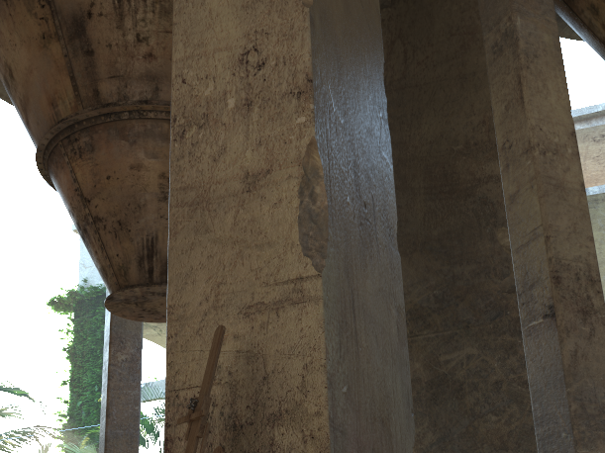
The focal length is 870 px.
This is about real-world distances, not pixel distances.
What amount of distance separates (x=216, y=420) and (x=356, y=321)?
687 mm

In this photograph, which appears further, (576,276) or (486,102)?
(486,102)

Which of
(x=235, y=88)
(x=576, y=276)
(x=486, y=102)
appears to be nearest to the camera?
(x=235, y=88)

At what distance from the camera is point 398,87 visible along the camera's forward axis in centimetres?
758

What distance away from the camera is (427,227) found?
695 centimetres

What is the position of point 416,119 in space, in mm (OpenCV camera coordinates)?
(967, -905, 7390)

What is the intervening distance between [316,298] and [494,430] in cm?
367

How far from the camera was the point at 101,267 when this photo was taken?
7.00 meters

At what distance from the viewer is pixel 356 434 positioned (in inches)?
122

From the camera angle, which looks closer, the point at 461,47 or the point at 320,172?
the point at 320,172

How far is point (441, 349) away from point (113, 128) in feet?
9.79

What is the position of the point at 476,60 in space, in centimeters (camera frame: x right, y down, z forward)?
(148, -140, 738)

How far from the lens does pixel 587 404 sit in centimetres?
396

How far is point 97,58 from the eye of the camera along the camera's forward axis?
6789 millimetres

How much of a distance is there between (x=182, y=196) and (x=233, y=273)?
0.43 meters

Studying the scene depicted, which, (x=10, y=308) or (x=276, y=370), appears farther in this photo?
(x=10, y=308)

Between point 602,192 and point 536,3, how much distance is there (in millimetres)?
40118

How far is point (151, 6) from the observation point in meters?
6.75

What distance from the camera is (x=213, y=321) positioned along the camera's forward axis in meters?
3.20

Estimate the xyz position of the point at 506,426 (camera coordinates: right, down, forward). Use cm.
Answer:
(149, 147, 620)

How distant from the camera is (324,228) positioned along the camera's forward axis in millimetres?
3269

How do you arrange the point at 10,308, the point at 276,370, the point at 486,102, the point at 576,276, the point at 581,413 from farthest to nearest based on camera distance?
the point at 10,308
the point at 486,102
the point at 576,276
the point at 581,413
the point at 276,370

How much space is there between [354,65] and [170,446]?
6.49 ft
